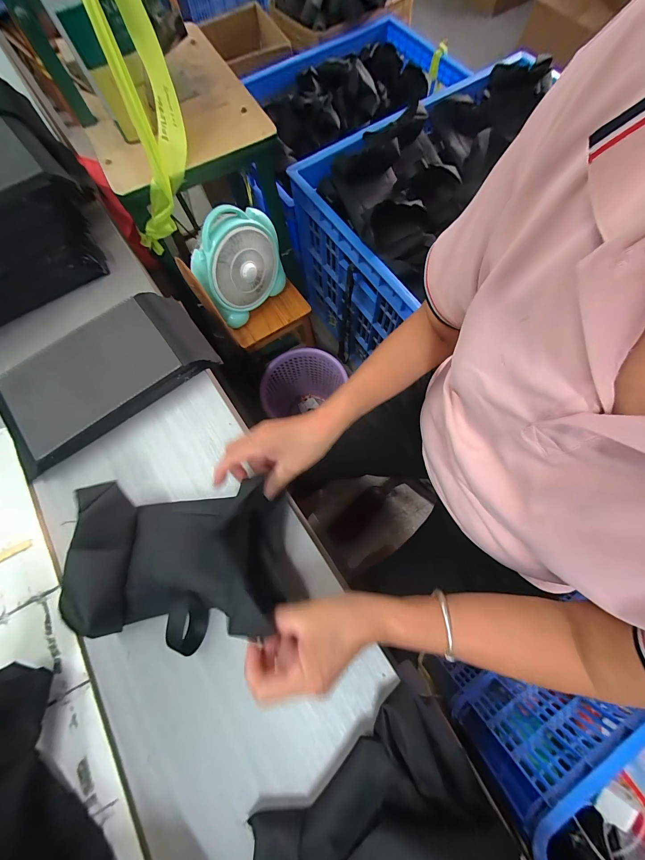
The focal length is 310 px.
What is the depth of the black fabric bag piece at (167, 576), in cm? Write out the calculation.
Edge pixels: (60, 590), (306, 592)
True size ~ 26.9 cm
Apparent size = sqrt((306 - 60)**2 + (592 - 590)**2) = 246 px
Distance = focal length * true size / apparent size = 310 * 26.9 / 246 = 33.9 cm
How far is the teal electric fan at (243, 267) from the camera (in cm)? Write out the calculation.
Edge pixels: (234, 205), (234, 329)
True size ~ 30.0 cm
Apparent size = 329 - 205 = 124 px
Distance = focal length * true size / apparent size = 310 * 30.0 / 124 = 75.0 cm
